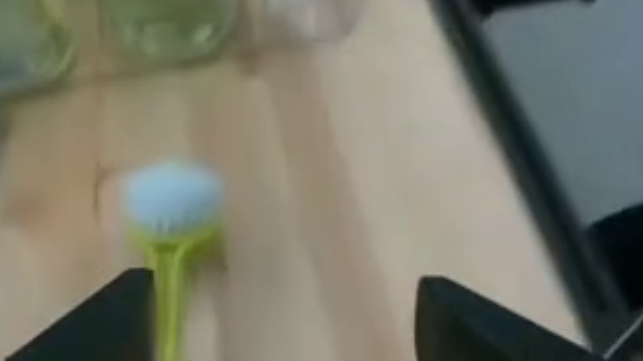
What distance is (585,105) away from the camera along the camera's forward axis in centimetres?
139.8

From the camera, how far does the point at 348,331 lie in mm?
298

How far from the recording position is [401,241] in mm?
324

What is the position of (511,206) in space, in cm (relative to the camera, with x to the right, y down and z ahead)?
(8.0, 1.1, 33.6)

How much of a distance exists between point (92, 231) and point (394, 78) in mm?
166

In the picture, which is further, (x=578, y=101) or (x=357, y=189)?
(x=578, y=101)

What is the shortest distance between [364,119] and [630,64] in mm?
1239

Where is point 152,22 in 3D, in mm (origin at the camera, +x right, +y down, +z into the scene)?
(-85, -79, 369)

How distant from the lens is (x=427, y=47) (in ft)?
1.299

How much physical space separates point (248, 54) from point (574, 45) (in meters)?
1.221

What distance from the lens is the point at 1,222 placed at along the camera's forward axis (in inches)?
12.81

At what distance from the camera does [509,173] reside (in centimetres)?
34.7

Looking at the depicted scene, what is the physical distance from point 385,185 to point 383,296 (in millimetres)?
56

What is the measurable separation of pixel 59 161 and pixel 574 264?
0.230 meters

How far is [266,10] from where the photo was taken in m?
0.384

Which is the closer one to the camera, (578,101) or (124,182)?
(124,182)

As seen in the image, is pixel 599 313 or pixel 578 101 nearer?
pixel 599 313

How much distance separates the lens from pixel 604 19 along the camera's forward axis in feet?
5.030

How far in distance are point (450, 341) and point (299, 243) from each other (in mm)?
230

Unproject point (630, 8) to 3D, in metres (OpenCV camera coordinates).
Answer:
(0.596, -0.338, 1.553)

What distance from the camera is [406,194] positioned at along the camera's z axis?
1.111 feet
